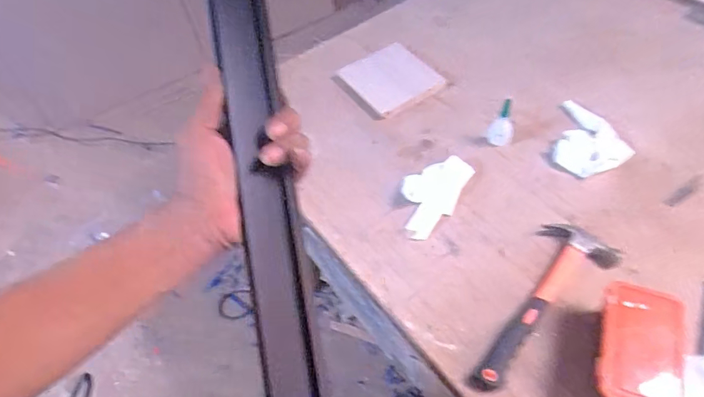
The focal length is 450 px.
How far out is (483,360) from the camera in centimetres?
55.3

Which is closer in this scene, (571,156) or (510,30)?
(571,156)

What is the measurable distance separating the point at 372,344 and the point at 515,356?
0.838 metres

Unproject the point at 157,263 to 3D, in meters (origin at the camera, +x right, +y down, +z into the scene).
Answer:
(-0.150, 0.050, 0.350)

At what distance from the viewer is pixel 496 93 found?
0.820 meters

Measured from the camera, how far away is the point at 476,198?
2.296 feet

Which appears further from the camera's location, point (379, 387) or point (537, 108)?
point (379, 387)

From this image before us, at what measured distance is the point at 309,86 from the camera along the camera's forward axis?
88.1 centimetres

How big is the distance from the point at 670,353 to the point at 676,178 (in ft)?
1.017

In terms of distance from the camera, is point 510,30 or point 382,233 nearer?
point 382,233

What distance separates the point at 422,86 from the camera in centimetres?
85.2

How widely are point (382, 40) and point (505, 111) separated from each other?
1.262 ft

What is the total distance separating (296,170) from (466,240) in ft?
1.222

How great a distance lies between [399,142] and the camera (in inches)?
31.24

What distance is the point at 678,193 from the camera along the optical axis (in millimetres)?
669

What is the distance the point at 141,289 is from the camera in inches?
13.83

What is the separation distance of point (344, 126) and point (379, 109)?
0.074 metres

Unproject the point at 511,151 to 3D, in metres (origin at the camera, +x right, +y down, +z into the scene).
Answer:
(0.264, -0.077, 0.750)

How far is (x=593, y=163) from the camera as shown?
0.696 m

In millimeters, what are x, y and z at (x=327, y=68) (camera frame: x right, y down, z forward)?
(-50, -263, 919)

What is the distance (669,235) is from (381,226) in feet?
1.318

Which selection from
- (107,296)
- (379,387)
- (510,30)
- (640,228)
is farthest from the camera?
(379,387)

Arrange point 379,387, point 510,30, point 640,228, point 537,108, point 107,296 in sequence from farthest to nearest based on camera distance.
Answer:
point 379,387, point 510,30, point 537,108, point 640,228, point 107,296
